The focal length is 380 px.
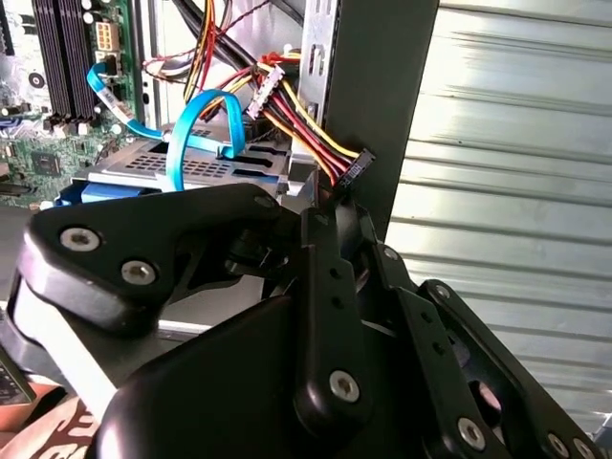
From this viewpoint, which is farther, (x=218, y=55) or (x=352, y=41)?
(x=218, y=55)

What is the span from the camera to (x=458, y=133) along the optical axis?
326mm

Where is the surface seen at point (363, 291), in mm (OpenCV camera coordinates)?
(18, 20, 117)

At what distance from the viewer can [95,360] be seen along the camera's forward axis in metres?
0.06

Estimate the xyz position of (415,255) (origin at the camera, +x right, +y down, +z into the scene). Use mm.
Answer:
(113, 29, 385)

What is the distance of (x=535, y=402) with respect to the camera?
0.09 m

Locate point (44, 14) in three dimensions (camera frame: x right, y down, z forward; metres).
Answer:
(-0.192, -0.157, 0.277)

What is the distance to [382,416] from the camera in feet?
0.24

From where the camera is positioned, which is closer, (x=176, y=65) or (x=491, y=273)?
(x=176, y=65)

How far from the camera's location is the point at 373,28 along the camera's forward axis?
0.14 meters

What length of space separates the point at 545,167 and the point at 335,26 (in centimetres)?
28.2

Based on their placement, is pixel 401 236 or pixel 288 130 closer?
pixel 288 130

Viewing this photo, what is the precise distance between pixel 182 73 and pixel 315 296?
264 mm

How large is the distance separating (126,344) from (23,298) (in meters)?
0.02

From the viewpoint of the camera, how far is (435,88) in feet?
1.01

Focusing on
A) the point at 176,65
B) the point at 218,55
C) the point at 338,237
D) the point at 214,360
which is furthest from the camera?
the point at 176,65

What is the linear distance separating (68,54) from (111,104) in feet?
0.24

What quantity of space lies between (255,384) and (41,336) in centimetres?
4.3

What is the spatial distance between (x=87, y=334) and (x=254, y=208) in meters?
0.05

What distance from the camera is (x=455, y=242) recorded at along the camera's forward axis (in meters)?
0.38

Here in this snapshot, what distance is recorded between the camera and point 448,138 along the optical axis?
0.33m

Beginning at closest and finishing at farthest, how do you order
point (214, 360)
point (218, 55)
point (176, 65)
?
point (214, 360), point (218, 55), point (176, 65)

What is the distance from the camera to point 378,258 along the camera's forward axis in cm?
12.1
